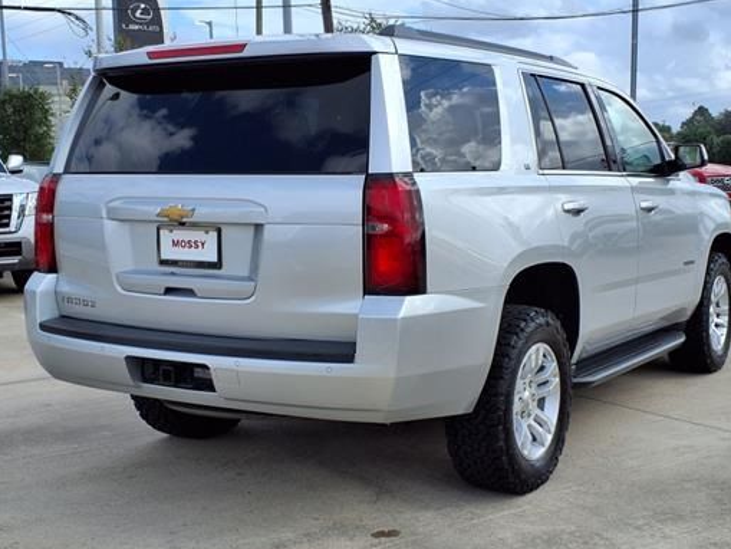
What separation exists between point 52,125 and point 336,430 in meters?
44.0

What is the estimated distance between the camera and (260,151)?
376 centimetres

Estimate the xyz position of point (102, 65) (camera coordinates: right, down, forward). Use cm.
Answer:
(-119, -95, 430)

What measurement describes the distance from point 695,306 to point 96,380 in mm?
3827

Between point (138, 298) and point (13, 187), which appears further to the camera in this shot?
point (13, 187)

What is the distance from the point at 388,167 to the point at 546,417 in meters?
1.52

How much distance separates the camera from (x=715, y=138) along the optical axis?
59673 millimetres

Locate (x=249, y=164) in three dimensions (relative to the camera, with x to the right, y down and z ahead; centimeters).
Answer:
(-46, -43, 375)

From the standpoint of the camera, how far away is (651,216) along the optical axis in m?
5.30

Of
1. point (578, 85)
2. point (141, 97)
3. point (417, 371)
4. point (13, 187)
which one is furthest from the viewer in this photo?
point (13, 187)

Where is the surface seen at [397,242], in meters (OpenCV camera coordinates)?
(0.11, -0.12, 3.44)

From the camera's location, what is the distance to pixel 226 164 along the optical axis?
12.5 feet

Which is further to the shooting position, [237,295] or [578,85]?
[578,85]

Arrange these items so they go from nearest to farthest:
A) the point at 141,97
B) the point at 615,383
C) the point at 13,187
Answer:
the point at 141,97
the point at 615,383
the point at 13,187

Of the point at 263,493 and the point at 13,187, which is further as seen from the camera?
the point at 13,187

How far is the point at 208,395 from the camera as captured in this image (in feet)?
12.2

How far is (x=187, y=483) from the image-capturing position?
4.52m

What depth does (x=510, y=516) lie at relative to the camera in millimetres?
3957

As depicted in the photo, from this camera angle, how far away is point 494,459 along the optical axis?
3973 millimetres

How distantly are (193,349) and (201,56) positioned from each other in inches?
47.6

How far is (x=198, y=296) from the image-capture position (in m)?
3.78

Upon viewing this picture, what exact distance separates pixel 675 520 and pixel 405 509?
1.12 meters

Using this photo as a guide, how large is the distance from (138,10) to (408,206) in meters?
36.0
